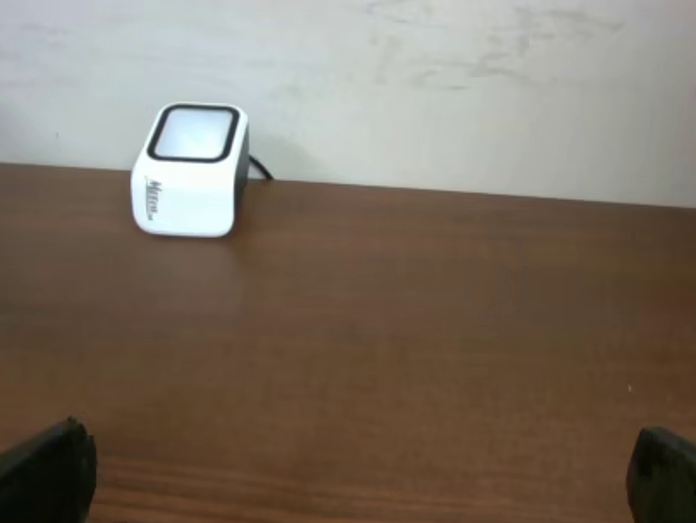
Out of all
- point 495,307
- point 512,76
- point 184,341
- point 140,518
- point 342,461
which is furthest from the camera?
point 512,76

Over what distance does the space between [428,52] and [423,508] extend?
42.6 centimetres

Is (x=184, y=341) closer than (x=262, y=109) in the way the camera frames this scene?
Yes

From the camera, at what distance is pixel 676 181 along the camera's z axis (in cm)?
60.0

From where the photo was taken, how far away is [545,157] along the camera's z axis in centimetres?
59.5

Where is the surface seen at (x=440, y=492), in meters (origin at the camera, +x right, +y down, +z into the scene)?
(0.048, 0.119, 0.288)

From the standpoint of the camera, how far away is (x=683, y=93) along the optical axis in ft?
1.804

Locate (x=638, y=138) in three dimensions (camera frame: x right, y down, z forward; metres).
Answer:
(0.308, -0.130, 0.578)

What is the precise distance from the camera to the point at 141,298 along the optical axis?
42.4 centimetres

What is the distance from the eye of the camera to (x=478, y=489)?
29.1 cm

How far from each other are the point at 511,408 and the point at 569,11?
38.6 centimetres

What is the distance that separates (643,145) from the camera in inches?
22.87

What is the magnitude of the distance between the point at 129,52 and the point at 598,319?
1.668 ft

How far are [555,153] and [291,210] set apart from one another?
29.0 centimetres

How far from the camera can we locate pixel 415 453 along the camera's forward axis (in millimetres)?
309

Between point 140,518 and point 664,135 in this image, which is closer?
point 140,518

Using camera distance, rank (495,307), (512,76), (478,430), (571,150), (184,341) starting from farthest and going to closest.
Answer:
(571,150), (512,76), (495,307), (184,341), (478,430)

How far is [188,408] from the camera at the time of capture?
0.331 metres

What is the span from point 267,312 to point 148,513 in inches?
6.72

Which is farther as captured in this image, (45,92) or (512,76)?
(45,92)

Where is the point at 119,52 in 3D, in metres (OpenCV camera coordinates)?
(-0.233, -0.213, 0.566)

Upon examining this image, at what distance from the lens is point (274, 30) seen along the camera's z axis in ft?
1.785

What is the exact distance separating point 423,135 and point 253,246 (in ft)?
0.735
